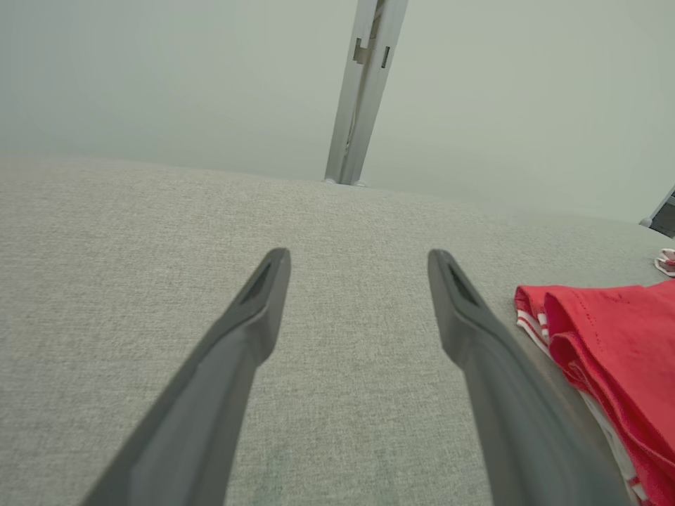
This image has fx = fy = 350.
Prompt: What's the depth of the garment located at column 658, row 366 in this frame?
1: 200mm
2: 355mm
Response: 1

Prompt: Could you check which is nearer to the camera, point column 650, row 341 or point column 49, row 79?
1: point column 49, row 79
2: point column 650, row 341
Response: 2

Prompt: Is point column 440, row 154 more remote from the camera than point column 594, row 291?
1: No
2: Yes
Response: 2

Prompt: Work out how far point column 417, row 351 is from the camera's viewpoint.
1: 109mm
2: 55mm
3: 432mm
4: 217mm
Response: 4

Prompt: what depth is point column 451, row 316 at
1: 82mm
2: 161mm
Response: 1

Prompt: distance from camera to point column 532, row 324?
1: 169mm
2: 250mm
Response: 2

